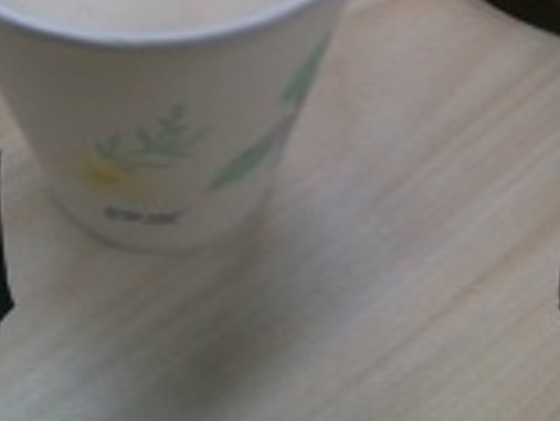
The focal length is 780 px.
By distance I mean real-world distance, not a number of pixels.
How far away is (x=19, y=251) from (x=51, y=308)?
0.049 ft

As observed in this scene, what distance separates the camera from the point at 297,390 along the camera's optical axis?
0.156 meters

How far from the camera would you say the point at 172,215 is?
14.6 centimetres

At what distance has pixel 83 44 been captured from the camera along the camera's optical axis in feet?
0.301

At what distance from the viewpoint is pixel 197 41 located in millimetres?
92

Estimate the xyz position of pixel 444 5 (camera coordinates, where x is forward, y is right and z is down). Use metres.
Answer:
(0.208, 0.044, -0.055)

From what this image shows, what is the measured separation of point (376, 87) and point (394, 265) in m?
0.047

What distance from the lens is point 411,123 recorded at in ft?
0.619

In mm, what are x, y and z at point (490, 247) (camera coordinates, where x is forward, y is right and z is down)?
(176, 46, 8)

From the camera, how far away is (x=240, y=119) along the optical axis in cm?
11.7

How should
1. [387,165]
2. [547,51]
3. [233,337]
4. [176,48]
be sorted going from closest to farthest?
[176,48] < [233,337] < [387,165] < [547,51]

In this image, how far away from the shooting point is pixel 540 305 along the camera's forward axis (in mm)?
170

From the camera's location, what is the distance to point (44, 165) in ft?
0.470

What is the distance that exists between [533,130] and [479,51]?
25mm

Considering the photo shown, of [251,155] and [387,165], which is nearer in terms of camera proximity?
[251,155]

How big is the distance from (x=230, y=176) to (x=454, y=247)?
61 mm

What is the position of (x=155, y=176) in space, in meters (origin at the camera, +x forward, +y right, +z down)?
(0.129, -0.021, -0.006)

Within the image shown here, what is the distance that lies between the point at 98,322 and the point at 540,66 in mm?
127

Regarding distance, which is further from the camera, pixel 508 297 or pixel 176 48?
pixel 508 297

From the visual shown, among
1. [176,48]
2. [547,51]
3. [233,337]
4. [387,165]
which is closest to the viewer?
[176,48]

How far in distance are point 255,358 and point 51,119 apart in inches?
2.64

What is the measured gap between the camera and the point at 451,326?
0.544ft

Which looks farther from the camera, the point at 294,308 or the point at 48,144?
the point at 294,308
